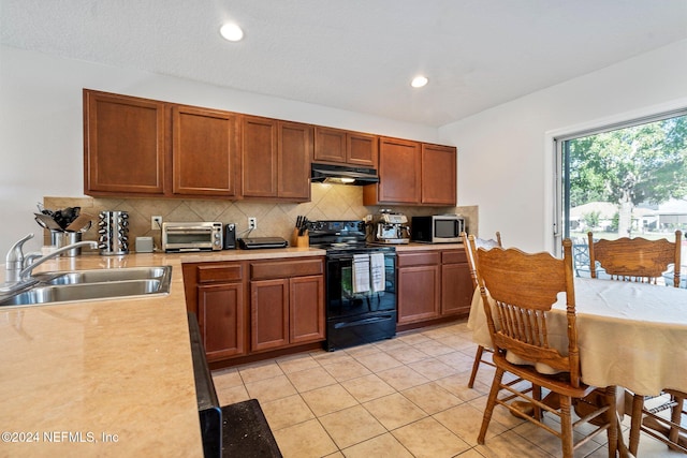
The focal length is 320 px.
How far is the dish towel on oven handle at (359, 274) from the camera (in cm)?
292.0
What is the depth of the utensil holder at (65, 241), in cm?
231.9
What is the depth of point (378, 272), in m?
3.002
